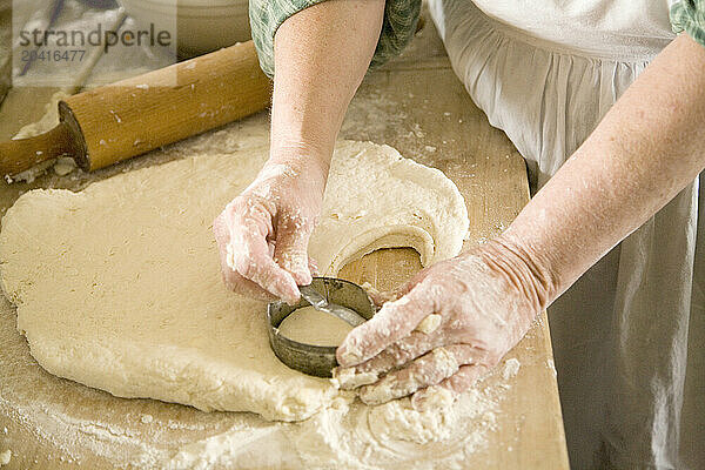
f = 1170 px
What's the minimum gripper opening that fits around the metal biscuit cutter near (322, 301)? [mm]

72

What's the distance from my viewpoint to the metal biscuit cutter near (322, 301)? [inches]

31

